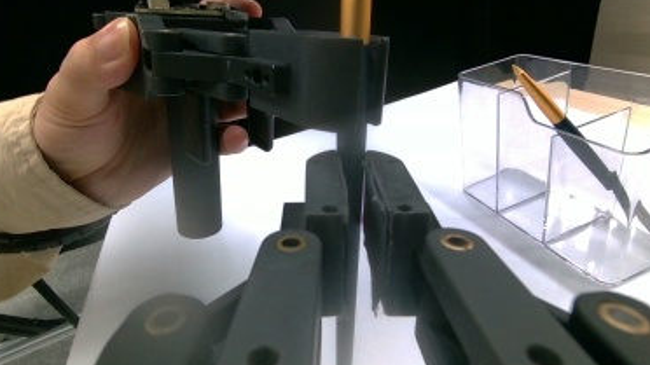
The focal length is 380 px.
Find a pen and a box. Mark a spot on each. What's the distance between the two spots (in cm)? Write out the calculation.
Pen: pixel (568, 131), depth ~ 20.0 cm
Box: pixel (607, 219), depth ~ 19.0 cm
Gap across the image ~ 4.7 cm
Depth gap = 20.0 - 19.0 = 1.0 cm
Straight-line distance = sqrt(gap across the image**2 + depth gap**2) = sqrt(4.7**2 + 1.0**2) = 4.8 cm
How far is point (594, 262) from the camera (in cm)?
20.8
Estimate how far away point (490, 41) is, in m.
1.137
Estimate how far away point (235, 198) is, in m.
0.383
